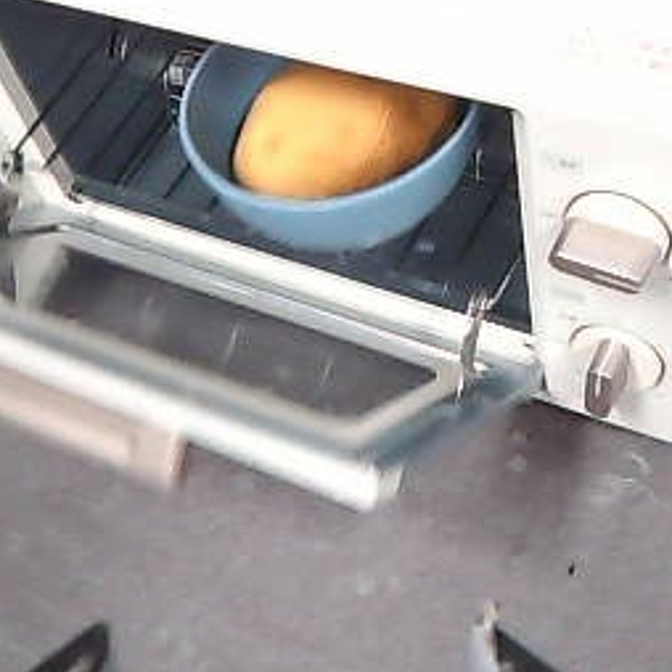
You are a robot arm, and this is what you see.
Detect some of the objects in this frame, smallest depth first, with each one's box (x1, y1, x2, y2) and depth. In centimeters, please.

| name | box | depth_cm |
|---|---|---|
| orange bread | [233, 63, 458, 198] | 45.2 |
| blue bowl | [180, 45, 482, 251] | 48.6 |

